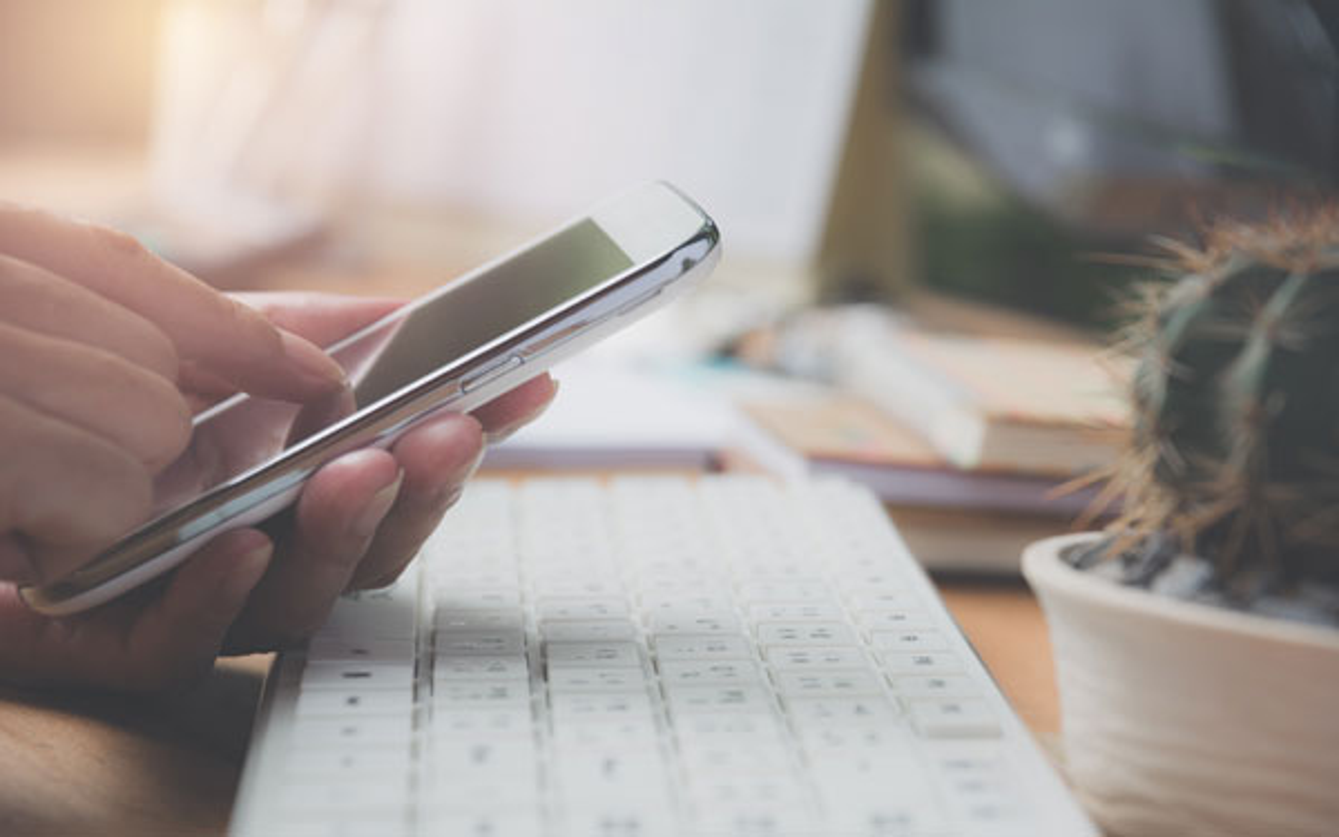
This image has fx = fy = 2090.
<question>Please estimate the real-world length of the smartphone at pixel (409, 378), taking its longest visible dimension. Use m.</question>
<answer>close to 0.131 metres</answer>
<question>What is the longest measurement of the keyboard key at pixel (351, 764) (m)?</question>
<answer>Around 0.018 metres, longest side.</answer>
